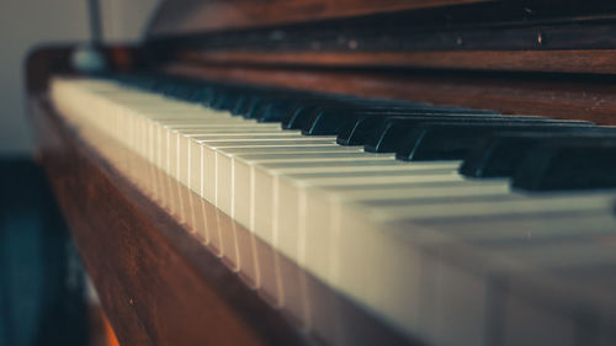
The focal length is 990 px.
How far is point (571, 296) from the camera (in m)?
0.254
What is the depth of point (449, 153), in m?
0.377
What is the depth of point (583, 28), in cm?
44.4
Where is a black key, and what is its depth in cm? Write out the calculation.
Position in the image: (350, 115)
Edges: (283, 124), (466, 110)
Apparent size = √((466 - 283)² + (124 - 110)²) = 184 px
True size ≈ 8.5 cm
Depth = focal length × true size / apparent size = 990 × 8.5 / 184 = 45.7 cm
